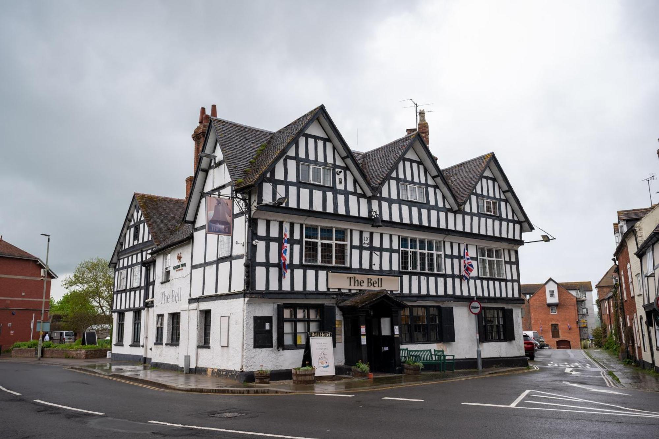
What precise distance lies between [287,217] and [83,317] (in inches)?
1880

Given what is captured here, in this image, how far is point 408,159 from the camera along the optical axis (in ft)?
81.8

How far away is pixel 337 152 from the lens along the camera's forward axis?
2216 cm

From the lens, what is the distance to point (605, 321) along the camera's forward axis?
6238 centimetres

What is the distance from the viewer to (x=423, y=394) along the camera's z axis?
1495 centimetres

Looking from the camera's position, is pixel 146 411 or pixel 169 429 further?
pixel 146 411

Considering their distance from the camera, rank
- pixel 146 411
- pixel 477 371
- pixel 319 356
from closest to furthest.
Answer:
pixel 146 411 < pixel 319 356 < pixel 477 371

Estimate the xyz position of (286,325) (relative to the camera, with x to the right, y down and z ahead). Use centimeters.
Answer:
(-165, 410, 1986)

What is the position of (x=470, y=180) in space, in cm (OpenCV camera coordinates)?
(758, -212, 2766)

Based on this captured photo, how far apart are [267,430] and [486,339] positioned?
1958 centimetres

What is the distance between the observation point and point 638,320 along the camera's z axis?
87.9 ft

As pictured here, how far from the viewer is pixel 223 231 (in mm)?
19141

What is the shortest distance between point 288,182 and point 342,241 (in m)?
3.55

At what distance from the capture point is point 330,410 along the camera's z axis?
11742 millimetres

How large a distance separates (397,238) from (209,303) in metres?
8.93

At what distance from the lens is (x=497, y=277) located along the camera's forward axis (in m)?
27.5

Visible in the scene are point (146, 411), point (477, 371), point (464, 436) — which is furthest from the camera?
point (477, 371)

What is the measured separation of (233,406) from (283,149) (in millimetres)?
10207

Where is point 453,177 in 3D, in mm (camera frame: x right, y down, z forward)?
(7095, -2374, 29312)

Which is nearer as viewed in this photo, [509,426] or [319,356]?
[509,426]

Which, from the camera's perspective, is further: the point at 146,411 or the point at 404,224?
the point at 404,224

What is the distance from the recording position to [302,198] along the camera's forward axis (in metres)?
20.7

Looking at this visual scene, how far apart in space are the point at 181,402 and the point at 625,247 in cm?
2611
